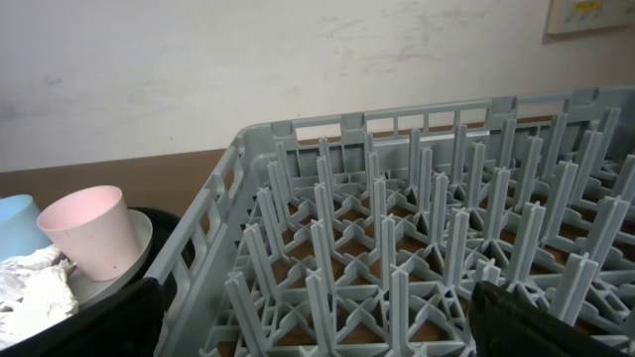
1. If you measured from the camera, would the crumpled white tissue @ x=36, y=288 or the plate @ x=143, y=233 be closer?
the crumpled white tissue
2. Please estimate the real-world length of the smooth tapered pale-pink cup @ x=85, y=228, taking its longest visible dimension. Give it in inches.
roughly 3.9 inches
3. How far from the crumpled white tissue @ x=36, y=288 is the smooth tapered pale-pink cup @ x=85, y=228 in inches?
roughly 2.3 inches
4. The smooth tapered pale-pink cup @ x=85, y=228 — depth in inches?
roughly 11.9 inches
